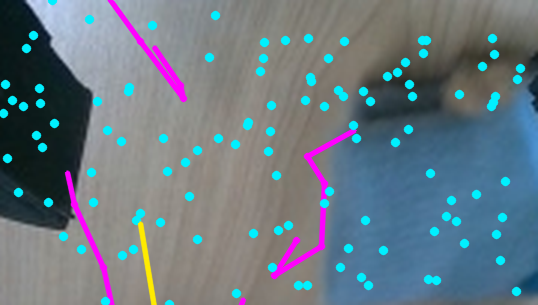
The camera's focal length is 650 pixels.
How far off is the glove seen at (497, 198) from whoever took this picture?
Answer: approx. 16.0 cm
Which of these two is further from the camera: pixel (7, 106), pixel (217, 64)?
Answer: pixel (217, 64)
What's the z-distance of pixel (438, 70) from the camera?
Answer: approx. 16.7 cm
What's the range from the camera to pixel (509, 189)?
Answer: approx. 16.0 cm
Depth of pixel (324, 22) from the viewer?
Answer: approx. 16.2 cm
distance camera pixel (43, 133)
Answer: approx. 9.6 cm
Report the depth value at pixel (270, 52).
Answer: approx. 16.9 cm
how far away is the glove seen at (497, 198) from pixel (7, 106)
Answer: approx. 11.7 cm
